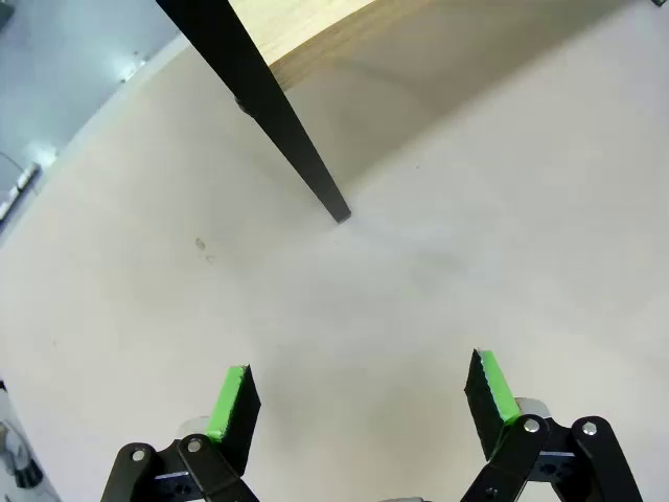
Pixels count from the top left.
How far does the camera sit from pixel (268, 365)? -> About 248mm
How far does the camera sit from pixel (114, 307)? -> About 269mm
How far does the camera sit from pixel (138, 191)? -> About 275mm
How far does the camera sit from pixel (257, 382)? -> About 249mm
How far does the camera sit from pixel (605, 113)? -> About 233mm
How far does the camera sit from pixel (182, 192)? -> About 268mm
